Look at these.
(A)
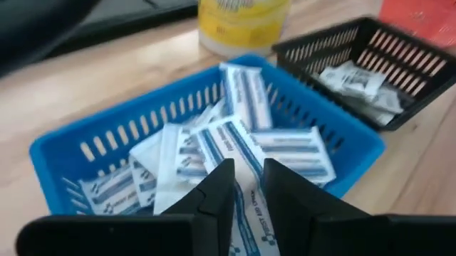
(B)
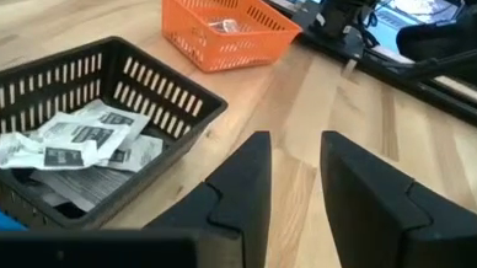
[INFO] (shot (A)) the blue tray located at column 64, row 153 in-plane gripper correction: 10.0 centimeters to the left and 0.1 centimeters up.
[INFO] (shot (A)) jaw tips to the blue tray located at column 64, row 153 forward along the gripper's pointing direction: 1.6 centimeters.
